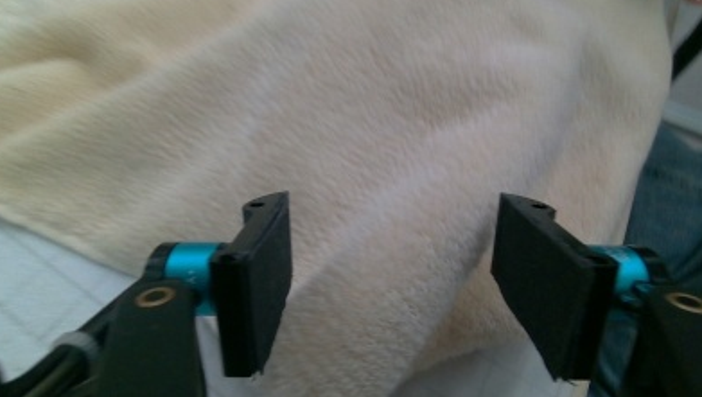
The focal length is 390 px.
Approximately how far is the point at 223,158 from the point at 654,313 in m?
0.162

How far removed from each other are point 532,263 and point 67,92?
0.776 feet

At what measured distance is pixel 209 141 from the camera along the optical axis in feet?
0.601

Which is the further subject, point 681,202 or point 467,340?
point 681,202

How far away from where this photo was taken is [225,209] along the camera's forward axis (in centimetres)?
16.4

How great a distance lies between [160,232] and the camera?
161mm

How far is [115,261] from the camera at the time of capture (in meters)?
0.157

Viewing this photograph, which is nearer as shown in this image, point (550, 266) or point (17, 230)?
point (550, 266)

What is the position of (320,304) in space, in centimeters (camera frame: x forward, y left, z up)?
(13.0, 1.0, -3.5)

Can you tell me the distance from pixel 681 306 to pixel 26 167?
241mm

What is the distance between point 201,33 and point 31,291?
157 mm

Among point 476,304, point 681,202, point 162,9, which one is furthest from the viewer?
point 681,202

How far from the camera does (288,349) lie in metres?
0.120

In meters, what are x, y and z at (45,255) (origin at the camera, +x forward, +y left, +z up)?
(0.158, 0.124, -0.023)

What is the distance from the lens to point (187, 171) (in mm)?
176

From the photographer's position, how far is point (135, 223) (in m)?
0.166

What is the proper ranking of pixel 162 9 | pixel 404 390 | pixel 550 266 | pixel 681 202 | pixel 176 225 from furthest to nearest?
pixel 681 202 > pixel 162 9 > pixel 176 225 > pixel 404 390 > pixel 550 266

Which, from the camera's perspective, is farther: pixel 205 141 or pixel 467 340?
pixel 205 141

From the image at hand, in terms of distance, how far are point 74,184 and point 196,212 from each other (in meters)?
0.064

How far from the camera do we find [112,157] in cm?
18.2

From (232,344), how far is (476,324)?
0.305ft

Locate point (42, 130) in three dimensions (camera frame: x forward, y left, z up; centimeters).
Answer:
(19.3, 15.2, 3.4)

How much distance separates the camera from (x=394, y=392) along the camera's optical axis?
11.3 cm
